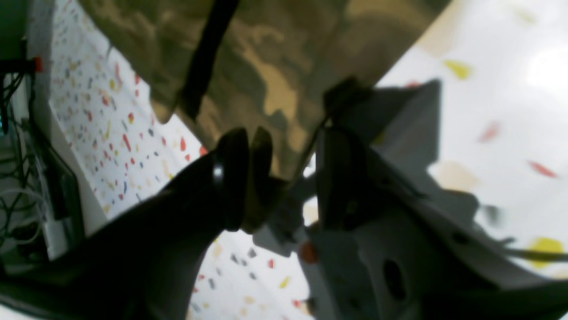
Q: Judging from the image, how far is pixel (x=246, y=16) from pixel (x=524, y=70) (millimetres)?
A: About 114 millimetres.
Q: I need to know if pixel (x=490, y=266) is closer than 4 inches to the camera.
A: Yes
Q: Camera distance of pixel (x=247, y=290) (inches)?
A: Roughly 6.7 inches from the viewpoint.
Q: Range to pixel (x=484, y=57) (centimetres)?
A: Roughly 7.4 centimetres from the viewpoint.
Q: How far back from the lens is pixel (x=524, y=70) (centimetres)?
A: Pixel (x=524, y=70) sits about 6.9 centimetres away.
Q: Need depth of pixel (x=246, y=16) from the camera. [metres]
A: It's roughly 0.122 metres from the lens.
